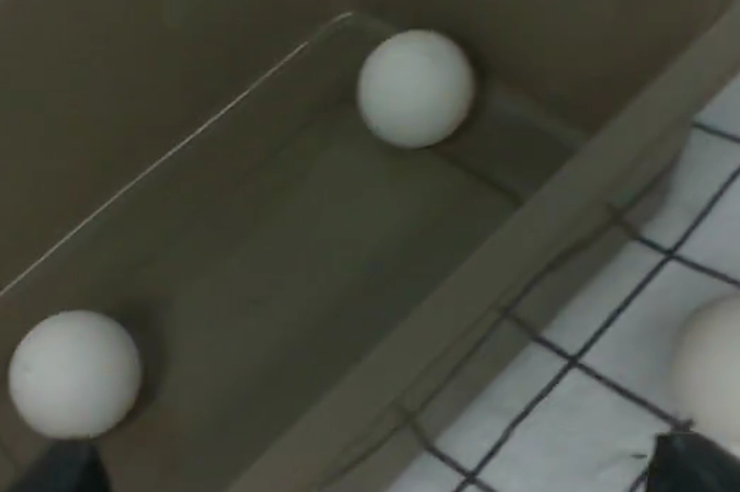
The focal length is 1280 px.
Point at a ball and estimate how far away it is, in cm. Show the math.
Pixel: (77, 376)
Edge pixels: (9, 374), (141, 374)
Apparent size = 141 − 9 = 132 px
True size ≈ 4.1 cm
Distance from the camera = focal length × true size ÷ apparent size = 1280 × 4.1 ÷ 132 = 39.8 cm
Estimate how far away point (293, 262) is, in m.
0.441
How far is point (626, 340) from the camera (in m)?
0.396
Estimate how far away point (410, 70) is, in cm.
45.0
